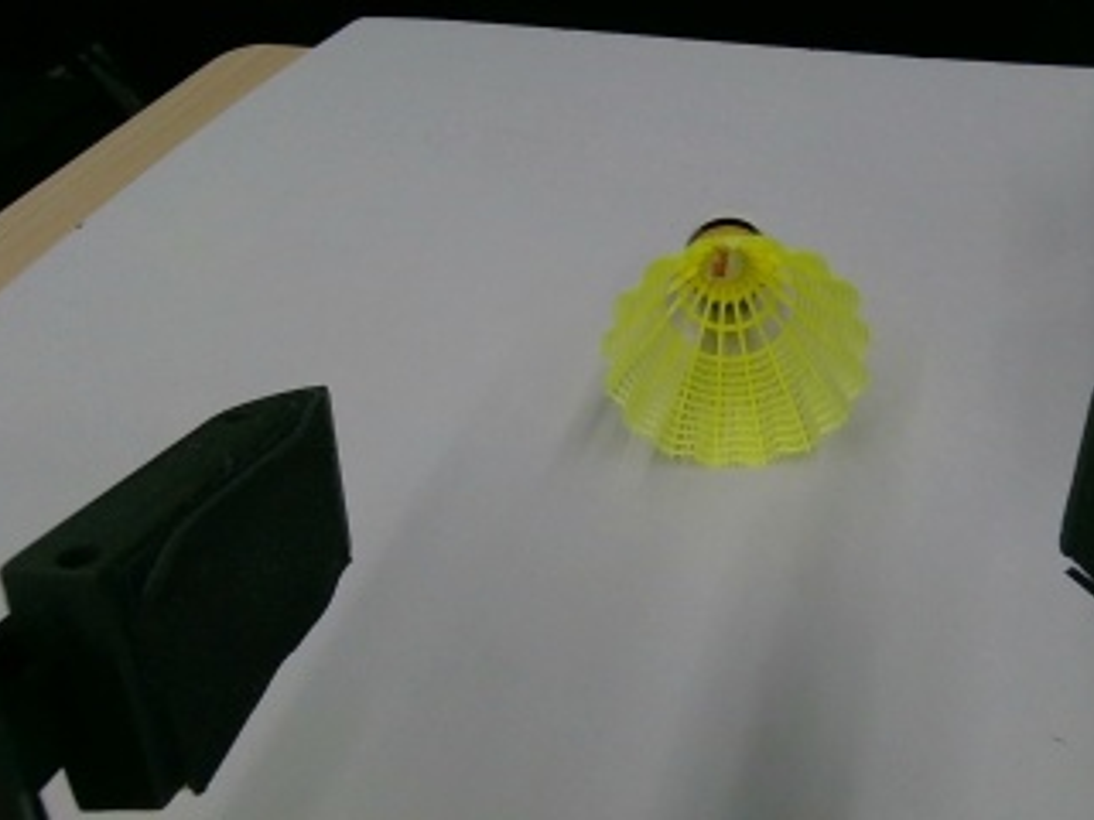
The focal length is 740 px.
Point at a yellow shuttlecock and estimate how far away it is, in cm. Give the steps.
Position in the image: (746, 387)
Edges: (658, 441), (820, 261)
Size in pixels = sqrt((820 - 658)^2 + (441 - 261)^2) = 242 px
Physical size ≈ 6.3 cm
Depth = focal length * physical size / size in pixels = 740 * 6.3 / 242 = 19.3 cm
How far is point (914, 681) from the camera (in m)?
0.164
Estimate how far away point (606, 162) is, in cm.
29.8
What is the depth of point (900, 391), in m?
0.214
